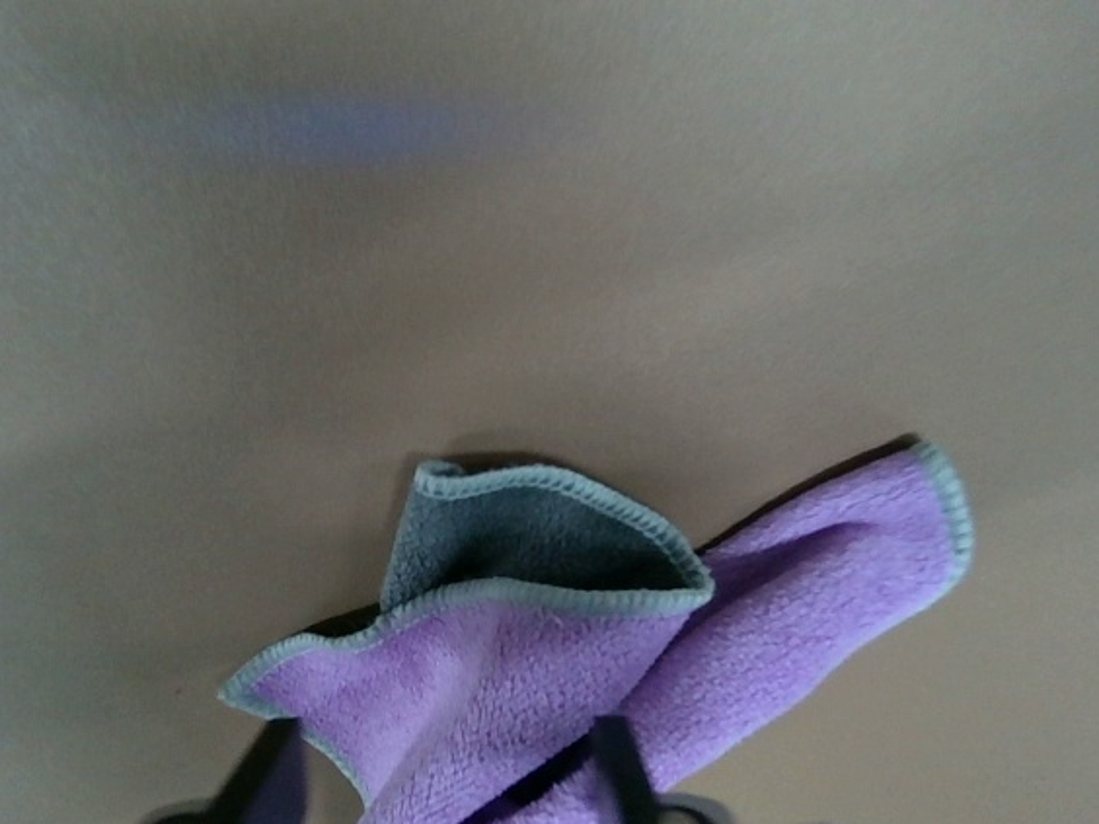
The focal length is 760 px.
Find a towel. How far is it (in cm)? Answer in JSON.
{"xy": [544, 604], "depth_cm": 16.8}
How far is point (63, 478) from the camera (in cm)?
17.6
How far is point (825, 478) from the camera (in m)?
0.19
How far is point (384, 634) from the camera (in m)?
0.20
